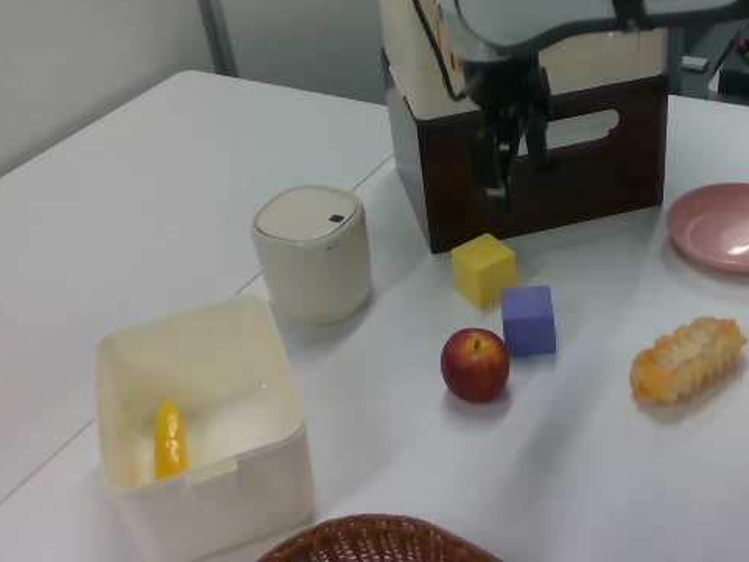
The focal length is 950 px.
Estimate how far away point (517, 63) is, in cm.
87.9
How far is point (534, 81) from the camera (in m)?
0.903
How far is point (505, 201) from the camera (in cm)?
94.7
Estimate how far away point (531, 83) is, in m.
0.899
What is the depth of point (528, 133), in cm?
101.2
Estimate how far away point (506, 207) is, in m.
0.952
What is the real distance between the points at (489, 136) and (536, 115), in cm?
9.3
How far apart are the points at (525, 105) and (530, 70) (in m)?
0.059
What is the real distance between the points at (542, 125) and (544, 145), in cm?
2.7
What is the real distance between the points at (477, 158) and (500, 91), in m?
0.068
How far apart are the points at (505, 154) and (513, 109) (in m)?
0.045
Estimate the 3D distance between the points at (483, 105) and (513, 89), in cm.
3.4
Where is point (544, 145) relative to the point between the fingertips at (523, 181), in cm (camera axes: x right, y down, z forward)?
2.3, -3.8, 1.5
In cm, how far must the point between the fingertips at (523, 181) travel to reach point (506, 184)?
6.1
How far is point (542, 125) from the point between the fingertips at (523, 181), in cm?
6.2
